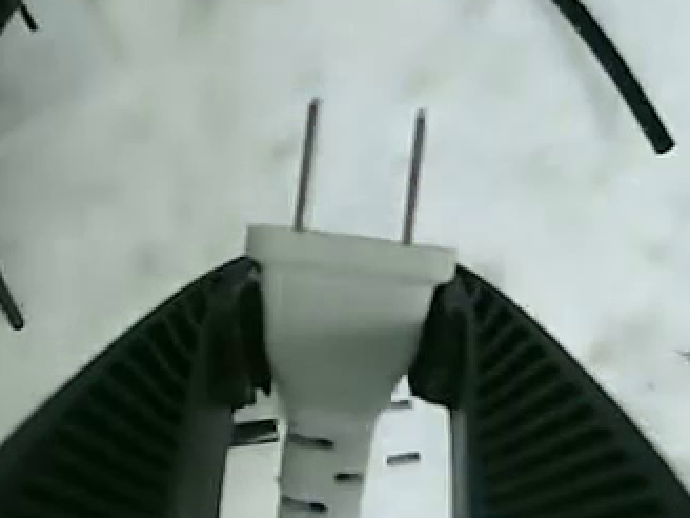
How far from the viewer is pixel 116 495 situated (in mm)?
93

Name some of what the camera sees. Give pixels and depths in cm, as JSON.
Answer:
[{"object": "white two-prong plug", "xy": [333, 321], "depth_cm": 13.2}]

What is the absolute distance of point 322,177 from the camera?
0.201m

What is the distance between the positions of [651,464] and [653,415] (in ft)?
0.419

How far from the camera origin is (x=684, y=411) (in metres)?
0.218

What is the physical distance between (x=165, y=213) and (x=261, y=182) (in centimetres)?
2.2

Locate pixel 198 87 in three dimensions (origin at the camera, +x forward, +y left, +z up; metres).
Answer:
(0.195, 0.030, 0.036)

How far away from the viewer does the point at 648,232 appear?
20.6 cm

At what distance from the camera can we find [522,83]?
0.196 m

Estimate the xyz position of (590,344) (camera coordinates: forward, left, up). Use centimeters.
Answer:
(21.3, -5.5, -1.9)

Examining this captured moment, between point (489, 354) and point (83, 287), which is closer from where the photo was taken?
point (489, 354)

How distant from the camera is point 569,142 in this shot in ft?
0.657

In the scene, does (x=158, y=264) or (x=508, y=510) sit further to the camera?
(x=158, y=264)

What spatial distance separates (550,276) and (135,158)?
0.093m

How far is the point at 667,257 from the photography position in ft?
0.682

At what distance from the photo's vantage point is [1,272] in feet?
0.671

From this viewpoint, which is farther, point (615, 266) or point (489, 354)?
point (615, 266)

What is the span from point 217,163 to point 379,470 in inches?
3.09
